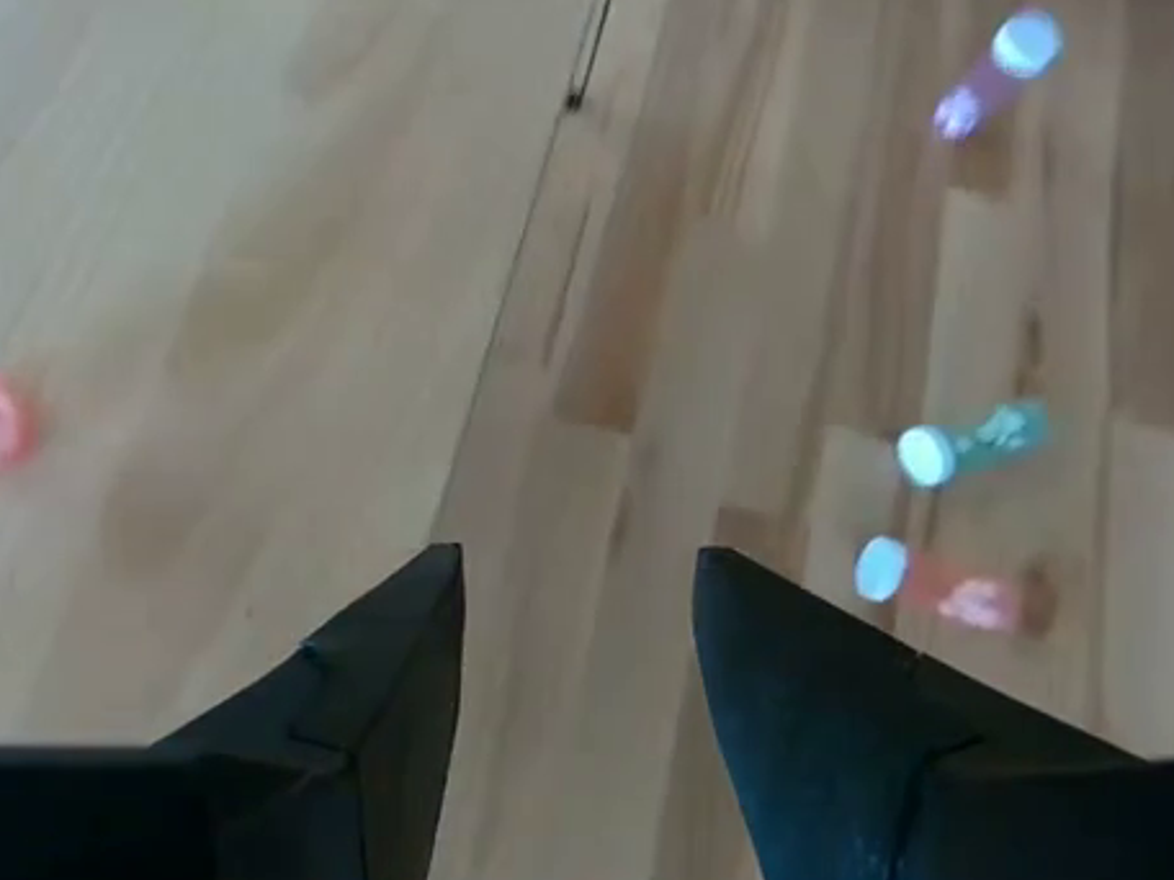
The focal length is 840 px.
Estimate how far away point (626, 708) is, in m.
0.350
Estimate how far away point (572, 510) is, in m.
0.368
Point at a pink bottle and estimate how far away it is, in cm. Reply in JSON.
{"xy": [904, 575], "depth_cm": 37.2}
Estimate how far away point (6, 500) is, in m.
0.206
